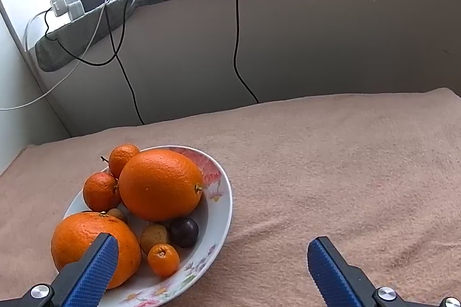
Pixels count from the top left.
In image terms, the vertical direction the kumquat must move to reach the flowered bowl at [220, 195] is up.
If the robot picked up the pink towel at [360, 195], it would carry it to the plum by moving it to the left in the frame.
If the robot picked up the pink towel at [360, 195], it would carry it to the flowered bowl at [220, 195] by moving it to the left in the frame.
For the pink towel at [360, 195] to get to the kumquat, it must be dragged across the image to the left.
